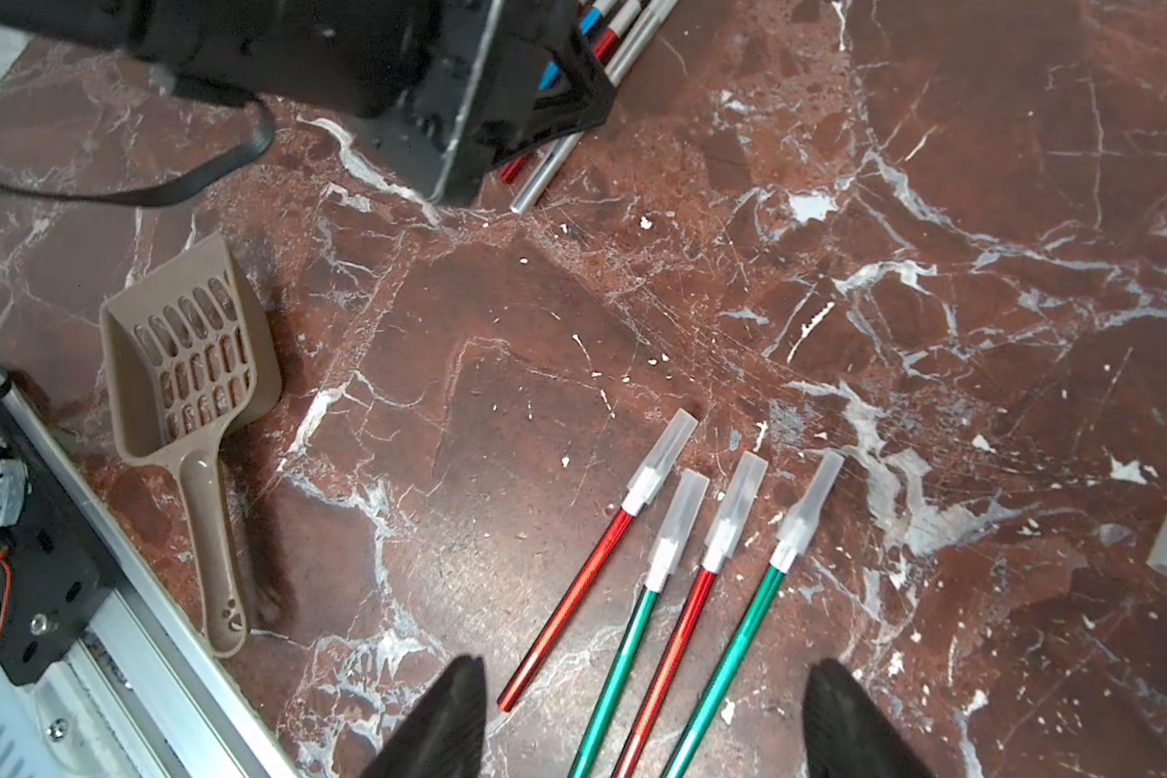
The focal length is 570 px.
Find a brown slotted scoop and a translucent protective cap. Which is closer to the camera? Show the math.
Brown slotted scoop: pixel (194, 375), depth ≈ 31.6 cm
Translucent protective cap: pixel (752, 467), depth ≈ 23.8 cm
Comparison: 23.8 < 31.6
Closer: translucent protective cap
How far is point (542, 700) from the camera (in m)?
0.245
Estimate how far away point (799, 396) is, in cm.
24.8
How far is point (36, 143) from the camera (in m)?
0.397
